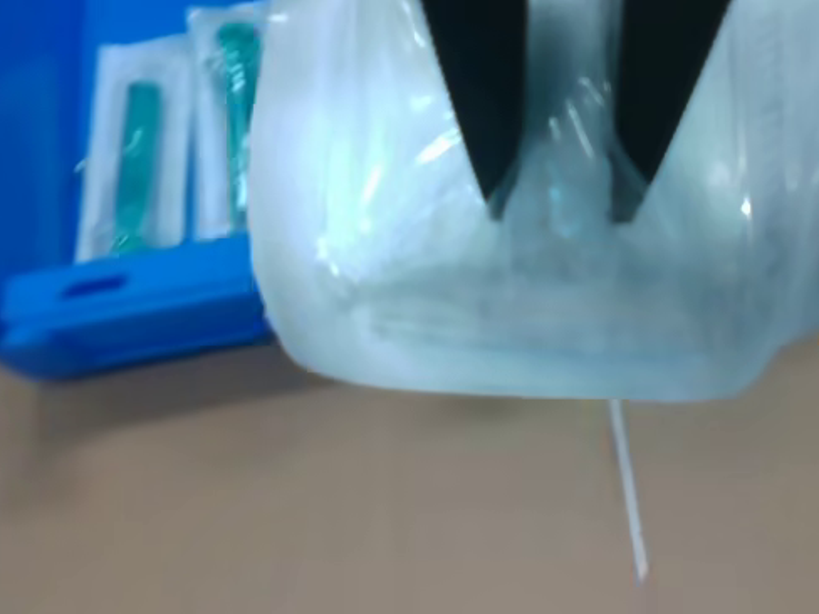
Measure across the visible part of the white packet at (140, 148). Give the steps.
Physical span ≈ 3.7 cm
Edges: (90, 146), (189, 151)
Span in pixels = √((189 − 90)² + (151 − 146)²) = 99 px
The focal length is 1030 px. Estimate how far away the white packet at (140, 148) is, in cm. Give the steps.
Depth = focal length × physical span / span in pixels = 1030 × 3.7 / 99 = 38.5 cm
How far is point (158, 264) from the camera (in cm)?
31.8
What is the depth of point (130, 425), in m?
0.357
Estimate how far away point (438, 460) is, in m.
0.341
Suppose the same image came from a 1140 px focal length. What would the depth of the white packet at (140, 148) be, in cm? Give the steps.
Depth = focal length × physical span / span in pixels = 1140 × 3.7 / 99 = 42.6 cm
